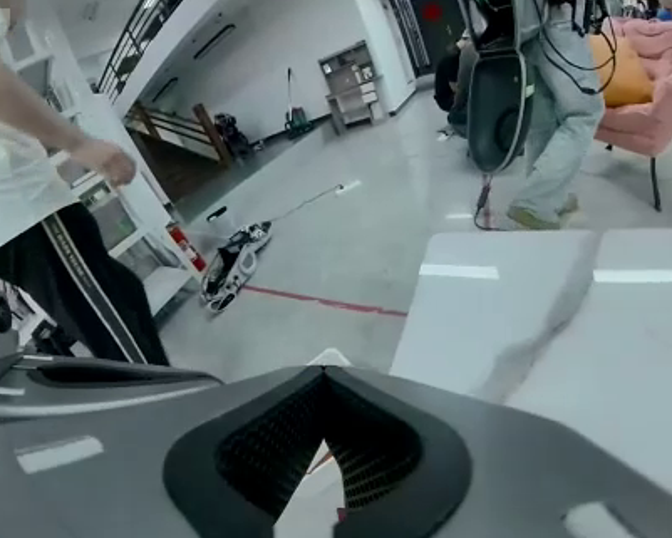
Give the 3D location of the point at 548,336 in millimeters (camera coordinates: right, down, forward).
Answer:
(316, 107, 316)

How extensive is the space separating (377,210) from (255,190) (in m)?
1.64

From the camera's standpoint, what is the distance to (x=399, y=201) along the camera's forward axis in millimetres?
1577

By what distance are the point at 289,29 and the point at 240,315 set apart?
4.43 meters

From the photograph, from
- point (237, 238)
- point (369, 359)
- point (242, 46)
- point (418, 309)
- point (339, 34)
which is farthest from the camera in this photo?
point (242, 46)

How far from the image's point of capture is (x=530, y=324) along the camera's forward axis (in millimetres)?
342

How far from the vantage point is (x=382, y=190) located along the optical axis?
1.78m

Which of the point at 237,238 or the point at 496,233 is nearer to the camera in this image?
the point at 496,233

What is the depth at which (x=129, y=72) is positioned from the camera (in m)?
3.56

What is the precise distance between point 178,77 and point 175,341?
5.90 metres

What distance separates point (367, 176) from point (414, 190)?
580 millimetres

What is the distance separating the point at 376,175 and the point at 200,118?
11.795 feet

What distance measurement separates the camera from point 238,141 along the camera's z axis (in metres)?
4.41

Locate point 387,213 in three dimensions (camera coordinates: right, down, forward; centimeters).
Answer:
(32.3, -33.7, 152.1)

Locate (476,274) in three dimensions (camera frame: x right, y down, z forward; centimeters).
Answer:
(26.6, 1.3, 44.9)

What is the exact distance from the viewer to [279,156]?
293.1cm

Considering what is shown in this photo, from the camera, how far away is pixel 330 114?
3.90m

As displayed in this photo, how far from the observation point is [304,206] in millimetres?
2063

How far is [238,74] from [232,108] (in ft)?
2.50

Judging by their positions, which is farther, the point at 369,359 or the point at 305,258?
the point at 305,258

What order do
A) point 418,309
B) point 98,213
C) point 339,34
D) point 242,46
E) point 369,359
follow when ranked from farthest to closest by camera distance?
point 242,46 → point 339,34 → point 98,213 → point 369,359 → point 418,309

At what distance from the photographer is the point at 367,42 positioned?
2.90m
